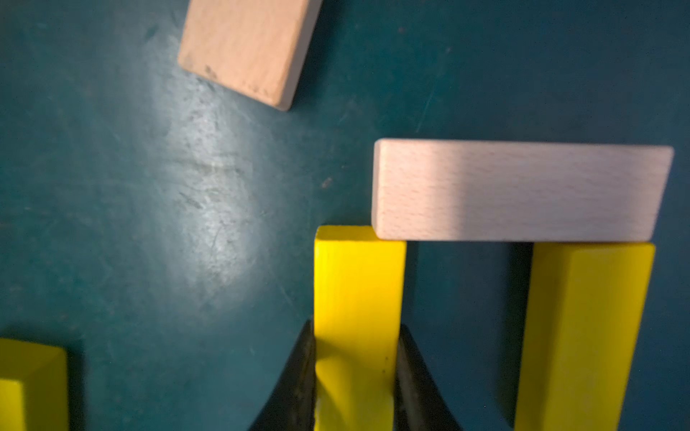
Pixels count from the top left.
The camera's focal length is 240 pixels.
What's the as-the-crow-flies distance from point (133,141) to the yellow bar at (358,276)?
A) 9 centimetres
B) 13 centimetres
A) 9 centimetres

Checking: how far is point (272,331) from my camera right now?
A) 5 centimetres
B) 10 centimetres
B) 10 centimetres

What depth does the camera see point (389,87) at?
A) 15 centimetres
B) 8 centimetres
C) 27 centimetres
B) 8 centimetres

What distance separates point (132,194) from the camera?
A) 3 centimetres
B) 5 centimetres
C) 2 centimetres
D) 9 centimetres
D) 9 centimetres

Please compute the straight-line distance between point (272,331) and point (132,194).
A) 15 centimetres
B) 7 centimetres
B) 7 centimetres

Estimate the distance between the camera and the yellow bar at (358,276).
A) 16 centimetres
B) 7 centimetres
B) 7 centimetres

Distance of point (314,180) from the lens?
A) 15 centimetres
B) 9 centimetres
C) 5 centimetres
B) 9 centimetres

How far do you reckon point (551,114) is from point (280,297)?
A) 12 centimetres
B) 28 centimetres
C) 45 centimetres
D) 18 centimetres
A) 12 centimetres

